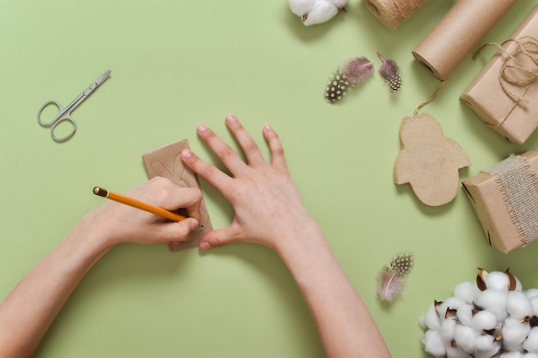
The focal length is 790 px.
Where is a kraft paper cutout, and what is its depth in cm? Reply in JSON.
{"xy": [181, 178], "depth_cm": 82.5}
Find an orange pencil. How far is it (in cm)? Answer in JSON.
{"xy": [137, 204], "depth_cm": 74.2}
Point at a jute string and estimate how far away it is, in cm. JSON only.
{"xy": [431, 97], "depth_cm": 85.6}
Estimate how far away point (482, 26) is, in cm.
82.3
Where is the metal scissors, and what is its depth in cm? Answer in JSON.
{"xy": [68, 110], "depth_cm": 82.5}
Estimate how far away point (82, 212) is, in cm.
83.0
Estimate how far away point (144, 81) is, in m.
0.833
